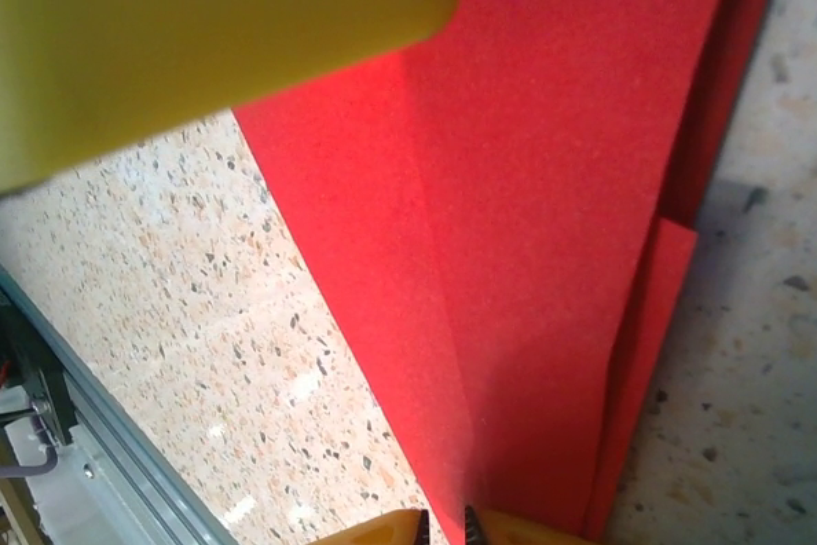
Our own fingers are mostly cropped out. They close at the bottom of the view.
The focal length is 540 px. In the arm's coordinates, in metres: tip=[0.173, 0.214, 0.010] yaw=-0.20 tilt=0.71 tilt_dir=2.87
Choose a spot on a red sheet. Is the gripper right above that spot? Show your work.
Red sheet: pixel (465, 179)
Where the gripper would land: (468, 519)
Error right in the image ≈ 0.001 m
Error up in the image ≈ 0.059 m
Image right, in the arm's axes = (cos(yaw), sin(yaw)) = (cos(-0.20), sin(-0.20)) = (0.980, -0.199)
Image up, in the arm's axes = (-sin(yaw), cos(yaw)) = (0.199, 0.980)
Move = error right * image right + error up * image up = 0.001 * (0.980, -0.199) + 0.059 * (0.199, 0.980) = (0.013, 0.058) m
Target = tip + move = (0.173, 0.214) + (0.013, 0.058) = (0.186, 0.272) m
Distance to move = sqrt(0.013^2 + 0.058^2) = 0.059 m
Lined up (within 0.02 m)? 0.059 >= 0.02, so no
